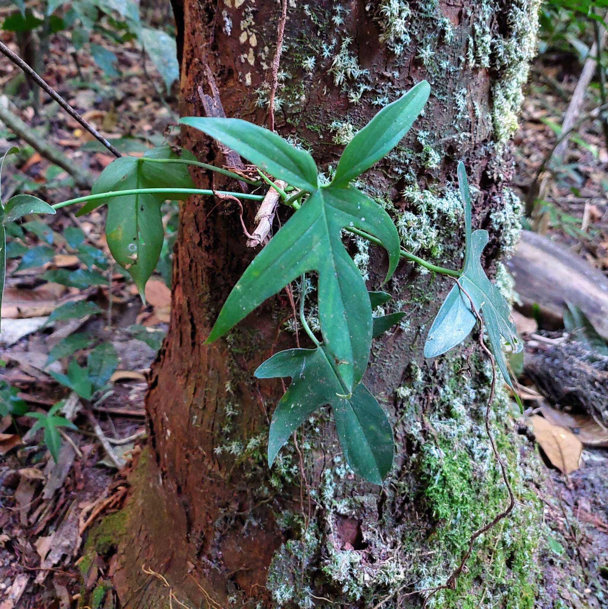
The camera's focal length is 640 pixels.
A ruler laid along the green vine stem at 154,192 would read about 16 cm.
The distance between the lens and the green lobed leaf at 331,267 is 41 cm.
